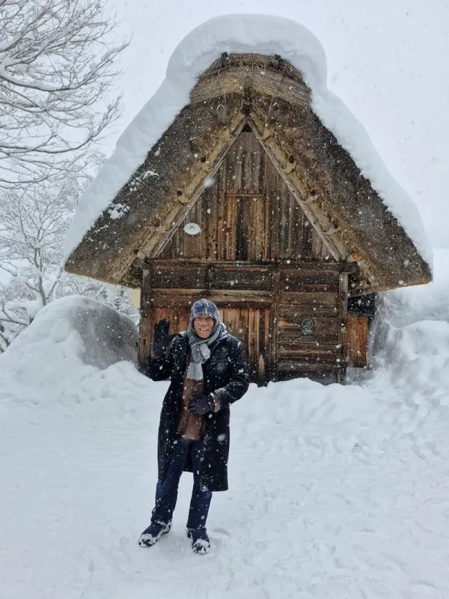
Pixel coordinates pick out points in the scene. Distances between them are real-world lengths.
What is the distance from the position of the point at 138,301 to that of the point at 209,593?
6765mm

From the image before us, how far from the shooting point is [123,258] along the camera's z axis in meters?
6.88

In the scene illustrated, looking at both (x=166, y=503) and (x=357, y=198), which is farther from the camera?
(x=357, y=198)

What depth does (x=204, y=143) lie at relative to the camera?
21.2ft

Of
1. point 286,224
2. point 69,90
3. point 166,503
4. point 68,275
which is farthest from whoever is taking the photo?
point 68,275

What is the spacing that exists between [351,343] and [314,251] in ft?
8.21

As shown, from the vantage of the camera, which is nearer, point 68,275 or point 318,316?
point 318,316

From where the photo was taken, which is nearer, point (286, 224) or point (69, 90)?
point (69, 90)

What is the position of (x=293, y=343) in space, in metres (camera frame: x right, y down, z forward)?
(1.08, 0.68, 7.25)

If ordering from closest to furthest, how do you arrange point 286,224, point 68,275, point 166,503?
1. point 166,503
2. point 286,224
3. point 68,275

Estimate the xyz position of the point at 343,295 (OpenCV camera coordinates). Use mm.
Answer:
(1859, -64, 7223)

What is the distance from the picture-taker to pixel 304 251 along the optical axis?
717cm

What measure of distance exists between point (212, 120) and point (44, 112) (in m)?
2.17

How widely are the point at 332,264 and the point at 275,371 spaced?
1883 mm

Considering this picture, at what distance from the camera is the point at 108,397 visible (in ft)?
20.9

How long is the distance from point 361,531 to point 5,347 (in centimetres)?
1228

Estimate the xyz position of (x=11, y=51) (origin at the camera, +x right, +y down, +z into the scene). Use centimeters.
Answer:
(-247, -288, 538)

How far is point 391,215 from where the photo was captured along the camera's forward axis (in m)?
6.03

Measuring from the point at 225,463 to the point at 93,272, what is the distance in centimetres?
443

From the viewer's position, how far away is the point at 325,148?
6.13 meters

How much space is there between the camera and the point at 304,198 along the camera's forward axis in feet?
22.5

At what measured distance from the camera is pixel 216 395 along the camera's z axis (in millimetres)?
2787

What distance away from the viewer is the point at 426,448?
15.3ft
